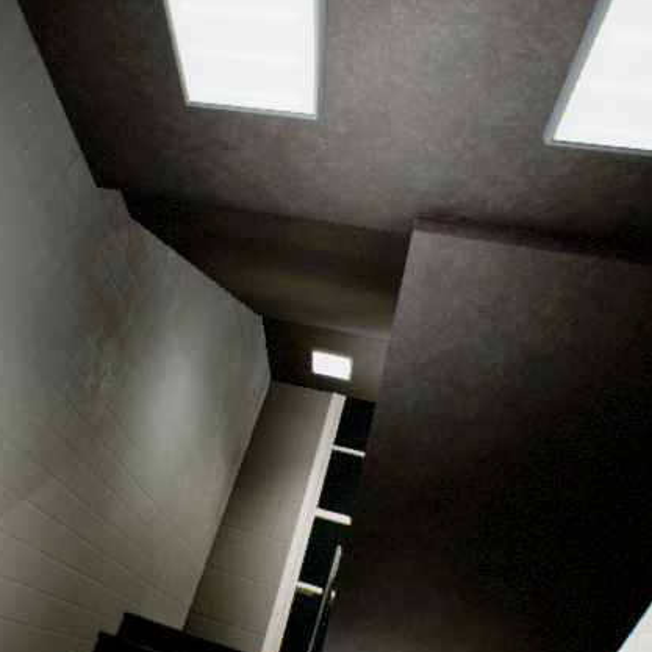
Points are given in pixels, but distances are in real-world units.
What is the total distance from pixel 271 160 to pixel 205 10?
55 centimetres

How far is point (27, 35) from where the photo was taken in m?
1.88

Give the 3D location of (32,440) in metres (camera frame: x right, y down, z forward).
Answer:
(-1.37, 0.53, 2.17)

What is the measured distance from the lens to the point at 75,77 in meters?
2.00

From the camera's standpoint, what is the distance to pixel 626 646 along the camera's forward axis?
255 centimetres

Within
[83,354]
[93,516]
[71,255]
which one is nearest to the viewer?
[71,255]

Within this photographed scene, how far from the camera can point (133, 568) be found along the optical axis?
347 centimetres

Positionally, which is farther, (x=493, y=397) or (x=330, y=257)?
(x=330, y=257)

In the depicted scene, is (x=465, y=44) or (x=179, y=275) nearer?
(x=465, y=44)

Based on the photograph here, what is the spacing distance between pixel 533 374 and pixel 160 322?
2279 mm

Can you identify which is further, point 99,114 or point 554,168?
point 99,114

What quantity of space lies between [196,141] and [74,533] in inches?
86.4

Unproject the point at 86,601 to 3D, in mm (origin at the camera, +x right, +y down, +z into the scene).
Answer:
(-1520, 1750, 2862)

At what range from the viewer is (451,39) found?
5.41 feet

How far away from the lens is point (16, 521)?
213 centimetres

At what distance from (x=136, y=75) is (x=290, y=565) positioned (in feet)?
16.4

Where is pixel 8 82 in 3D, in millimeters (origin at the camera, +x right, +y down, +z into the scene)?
(-1146, -867, 1820)

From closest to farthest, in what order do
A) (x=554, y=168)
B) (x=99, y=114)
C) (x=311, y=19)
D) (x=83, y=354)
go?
(x=311, y=19), (x=554, y=168), (x=99, y=114), (x=83, y=354)

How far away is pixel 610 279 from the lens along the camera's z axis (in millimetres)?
2010

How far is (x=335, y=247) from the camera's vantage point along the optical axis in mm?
2582

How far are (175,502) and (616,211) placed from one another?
12.2ft

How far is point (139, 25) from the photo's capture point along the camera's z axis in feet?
5.91

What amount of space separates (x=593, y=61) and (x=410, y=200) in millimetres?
707
